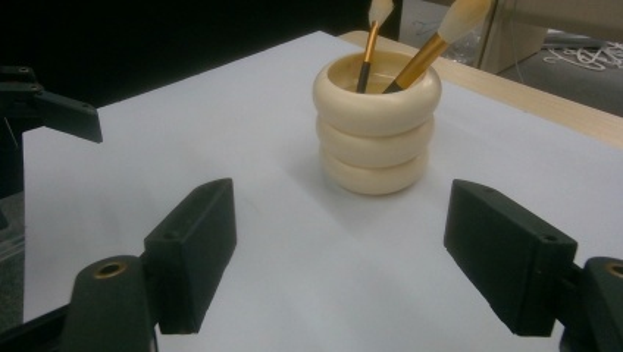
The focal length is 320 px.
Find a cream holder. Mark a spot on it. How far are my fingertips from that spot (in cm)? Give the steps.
Where the fingertips would meet: at (336, 194), depth: about 11.2 cm
Cream holder: at (375, 126), depth: about 23.5 cm
Ahead = object depth - fingertip depth = 23.5 - 11.2 = 12.3 cm
Right of the fingertips: about 3.9 cm
Down from the fingertips: about -4.3 cm
Distance = sqrt(ahead^2 + right^2 + down^2) = sqrt(12.3^2 + 3.9^2 + (-4.3)^2) = 13.6 cm
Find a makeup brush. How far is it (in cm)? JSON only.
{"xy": [462, 18], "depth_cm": 21.1}
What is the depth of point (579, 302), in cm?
6.0
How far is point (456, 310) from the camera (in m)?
0.211
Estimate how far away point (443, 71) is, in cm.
49.8
